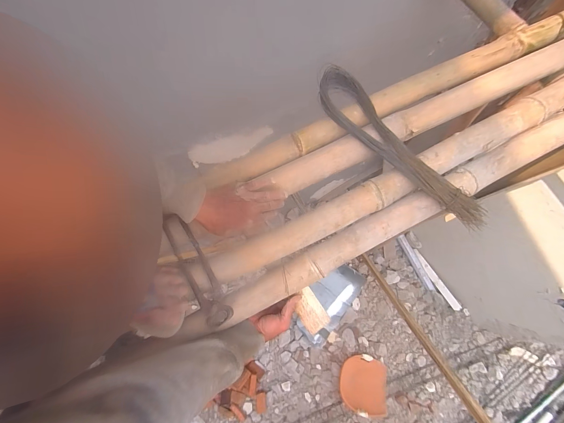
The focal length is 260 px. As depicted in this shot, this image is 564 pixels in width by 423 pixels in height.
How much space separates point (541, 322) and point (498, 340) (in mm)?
499

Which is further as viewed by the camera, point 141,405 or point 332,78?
point 332,78

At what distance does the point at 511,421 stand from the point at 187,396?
2.398 metres

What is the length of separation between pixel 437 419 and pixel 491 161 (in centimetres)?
210.4

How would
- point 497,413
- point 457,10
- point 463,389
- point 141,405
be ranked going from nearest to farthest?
point 141,405
point 457,10
point 463,389
point 497,413

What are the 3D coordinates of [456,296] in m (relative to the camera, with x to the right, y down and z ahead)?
(1.369, 0.664, 2.056)

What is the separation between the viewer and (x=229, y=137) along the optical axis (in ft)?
3.315

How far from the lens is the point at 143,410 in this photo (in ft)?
1.048

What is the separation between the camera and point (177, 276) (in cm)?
47.9

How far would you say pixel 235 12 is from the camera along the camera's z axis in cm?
70.0

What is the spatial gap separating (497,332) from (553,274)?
744mm

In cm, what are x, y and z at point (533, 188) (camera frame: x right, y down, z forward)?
(121.8, -11.2, 126.9)

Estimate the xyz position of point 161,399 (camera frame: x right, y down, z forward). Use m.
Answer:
(-0.156, 0.243, 0.339)

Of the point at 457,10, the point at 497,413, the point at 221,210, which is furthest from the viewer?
the point at 497,413

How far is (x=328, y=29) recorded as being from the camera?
0.773 metres

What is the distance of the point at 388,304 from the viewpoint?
214.1 cm

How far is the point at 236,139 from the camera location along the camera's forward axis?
1023 millimetres

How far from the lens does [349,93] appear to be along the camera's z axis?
548 mm

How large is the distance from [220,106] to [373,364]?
2.061 meters

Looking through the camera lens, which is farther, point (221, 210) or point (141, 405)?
point (221, 210)

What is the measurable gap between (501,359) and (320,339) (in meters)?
1.250

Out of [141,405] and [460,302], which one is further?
[460,302]

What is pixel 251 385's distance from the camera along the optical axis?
2.069 meters
